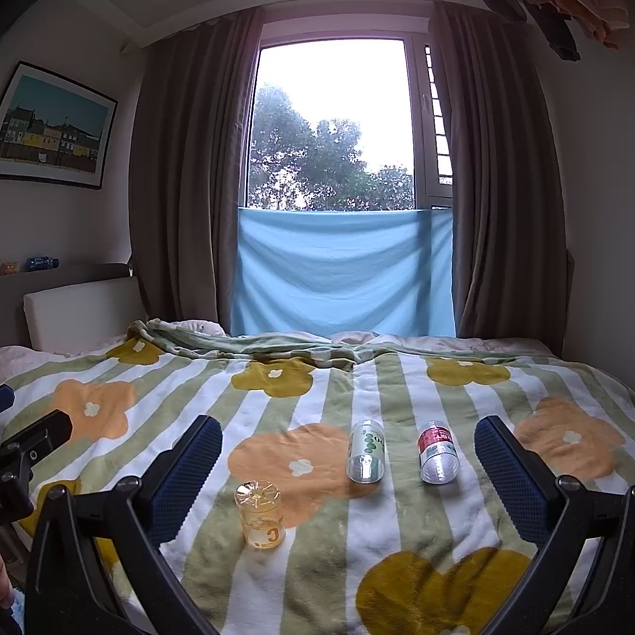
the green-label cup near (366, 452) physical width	5.7 cm
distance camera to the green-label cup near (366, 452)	43.7 cm
